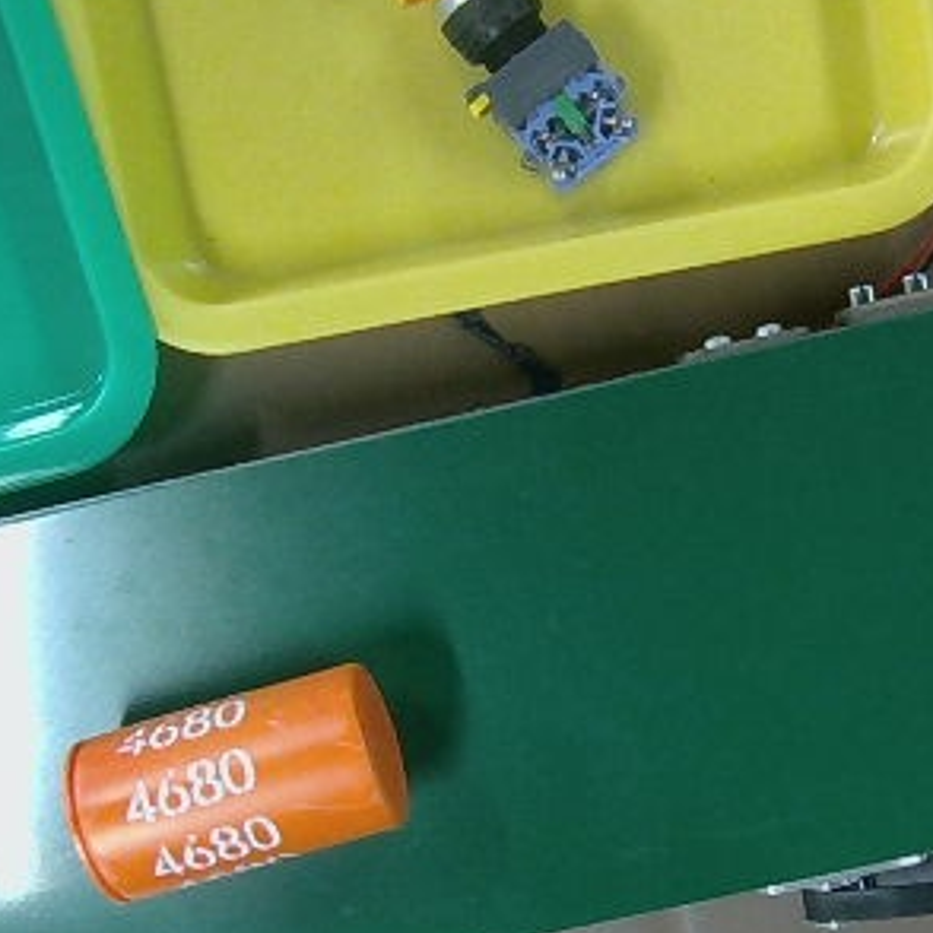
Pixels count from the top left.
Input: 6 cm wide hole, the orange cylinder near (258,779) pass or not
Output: yes
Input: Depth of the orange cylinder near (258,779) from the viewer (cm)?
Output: The orange cylinder near (258,779) sits about 38.8 cm away.
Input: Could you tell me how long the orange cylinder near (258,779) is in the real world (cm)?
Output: 8.8 cm, roughly.
